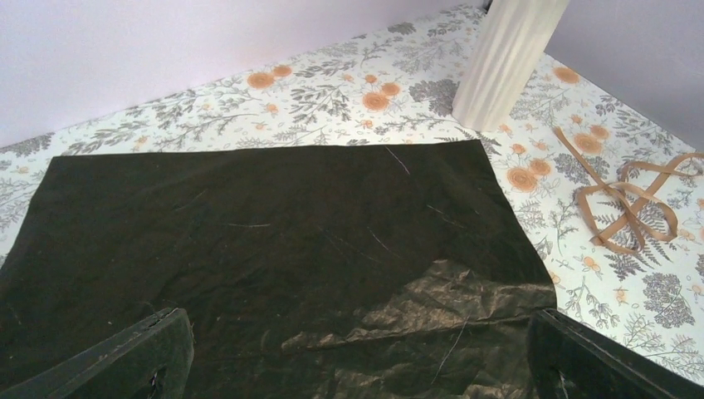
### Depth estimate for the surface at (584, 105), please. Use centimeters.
59.0 cm.

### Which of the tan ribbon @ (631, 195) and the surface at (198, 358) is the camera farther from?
The tan ribbon @ (631, 195).

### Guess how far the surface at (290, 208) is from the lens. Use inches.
16.7 in.

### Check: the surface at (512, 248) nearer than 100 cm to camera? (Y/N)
Y.

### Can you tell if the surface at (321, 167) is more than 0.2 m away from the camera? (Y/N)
Y.

